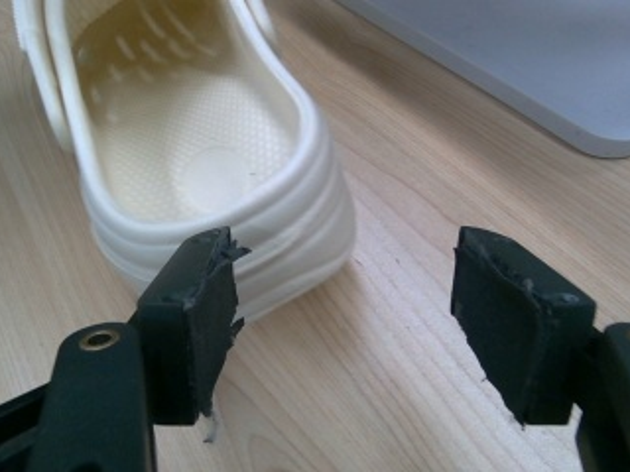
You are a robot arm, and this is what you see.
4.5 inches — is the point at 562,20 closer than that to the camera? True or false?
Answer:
False.
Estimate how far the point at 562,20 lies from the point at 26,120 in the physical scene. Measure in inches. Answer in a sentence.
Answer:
The real-world distance between the point at 26,120 and the point at 562,20 is approximately 13.4 inches.
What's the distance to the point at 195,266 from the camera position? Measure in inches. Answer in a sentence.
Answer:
The point at 195,266 has a depth from the camera of 3.2 inches.
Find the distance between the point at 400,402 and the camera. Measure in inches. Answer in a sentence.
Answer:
From the lens, the point at 400,402 is about 6.6 inches away.
